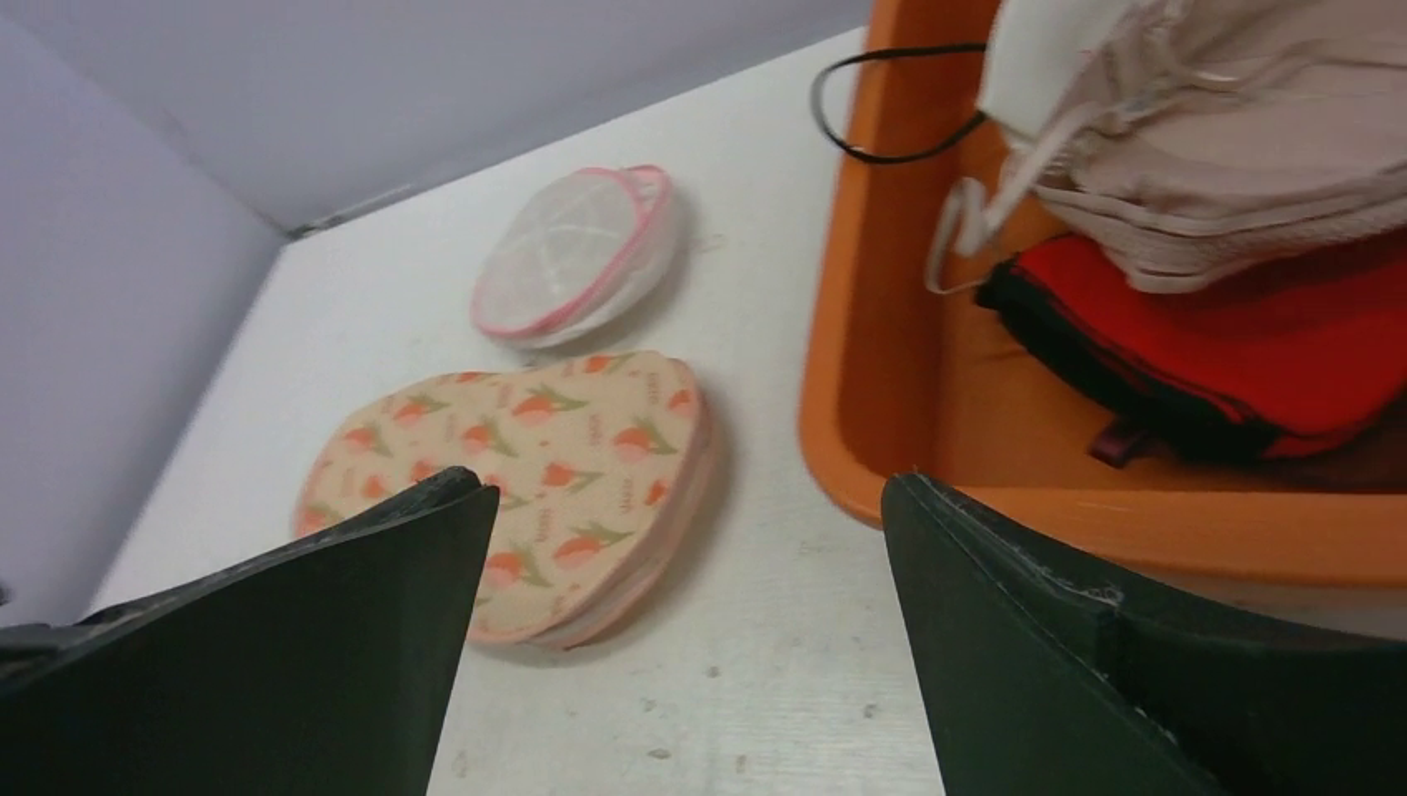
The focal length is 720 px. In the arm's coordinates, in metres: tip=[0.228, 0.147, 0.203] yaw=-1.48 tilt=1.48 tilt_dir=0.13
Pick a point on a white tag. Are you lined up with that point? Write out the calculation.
White tag: at (1042, 48)
Where the gripper would land if it went straight down: (897, 692)
Offset right in the picture ≈ 0.130 m
Offset up in the picture ≈ 0.257 m
Picture right, in the arm's axes = (cos(yaw), sin(yaw)) = (cos(-1.48), sin(-1.48)) = (0.091, -0.996)
Picture up, in the arm's axes = (-sin(yaw), cos(yaw)) = (0.996, 0.091)
Move = offset right × picture right + offset up × picture up = 0.130 × (0.091, -0.996) + 0.257 × (0.996, 0.091) = (0.268, -0.106) m
Target = tip + move = (0.228, 0.147) + (0.268, -0.106) = (0.496, 0.041) m
Distance to move = √(0.268² + (-0.106)²) = 0.288 m
Lined up (within 0.02 m)? 0.288 ≥ 0.02, so no
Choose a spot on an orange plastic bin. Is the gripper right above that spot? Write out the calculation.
Orange plastic bin: at (929, 398)
Where the gripper would land if it went straight down: (897, 692)
Offset right in the picture ≈ 0.040 m
Offset up in the picture ≈ 0.130 m
Picture right, in the arm's axes = (cos(yaw), sin(yaw)) = (cos(-1.48), sin(-1.48)) = (0.091, -0.996)
Picture up, in the arm's axes = (-sin(yaw), cos(yaw)) = (0.996, 0.091)
Move = offset right × picture right + offset up × picture up = 0.040 × (0.091, -0.996) + 0.130 × (0.996, 0.091) = (0.133, -0.028) m
Target = tip + move = (0.228, 0.147) + (0.133, -0.028) = (0.361, 0.119) m
Distance to move = √(0.133² + (-0.028)²) = 0.136 m
Lined up (within 0.02 m)? 0.136 ≥ 0.02, so no
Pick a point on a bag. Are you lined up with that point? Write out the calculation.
Bag: at (1218, 156)
Where the gripper would land if it went straight down: (897, 692)
Offset right in the picture ≈ 0.167 m
Offset up in the picture ≈ 0.160 m
Picture right, in the arm's axes = (cos(yaw), sin(yaw)) = (cos(-1.48), sin(-1.48)) = (0.091, -0.996)
Picture up, in the arm's axes = (-sin(yaw), cos(yaw)) = (0.996, 0.091)
Move = offset right × picture right + offset up × picture up = 0.167 × (0.091, -0.996) + 0.160 × (0.996, 0.091) = (0.175, -0.152) m
Target = tip + move = (0.228, 0.147) + (0.175, -0.152) = (0.403, -0.005) m
Distance to move = √(0.175² + (-0.152)²) = 0.232 m
Lined up (within 0.02 m)? 0.232 ≥ 0.02, so no
